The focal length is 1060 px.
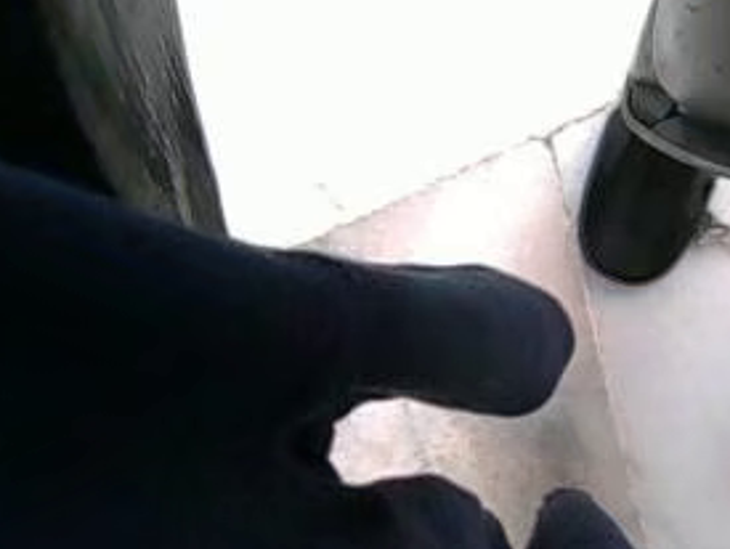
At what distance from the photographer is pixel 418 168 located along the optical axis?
1.934 feet

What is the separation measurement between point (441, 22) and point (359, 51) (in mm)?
48

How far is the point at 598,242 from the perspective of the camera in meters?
0.56

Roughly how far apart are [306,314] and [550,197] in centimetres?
51.4

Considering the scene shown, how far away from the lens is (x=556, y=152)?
583 millimetres

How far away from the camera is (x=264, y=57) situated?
605 millimetres

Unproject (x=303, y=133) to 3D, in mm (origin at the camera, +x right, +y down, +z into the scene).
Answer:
(-32, -76, 598)

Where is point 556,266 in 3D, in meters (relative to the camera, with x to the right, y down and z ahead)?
(0.105, -0.004, 0.576)

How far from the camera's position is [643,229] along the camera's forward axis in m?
0.55

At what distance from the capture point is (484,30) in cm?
59.5

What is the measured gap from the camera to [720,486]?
21.77 inches

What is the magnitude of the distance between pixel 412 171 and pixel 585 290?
0.378ft

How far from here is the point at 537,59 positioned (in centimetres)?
59.0

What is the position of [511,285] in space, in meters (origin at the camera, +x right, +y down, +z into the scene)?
(0.018, 0.001, 0.126)

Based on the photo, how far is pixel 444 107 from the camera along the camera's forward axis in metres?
0.59
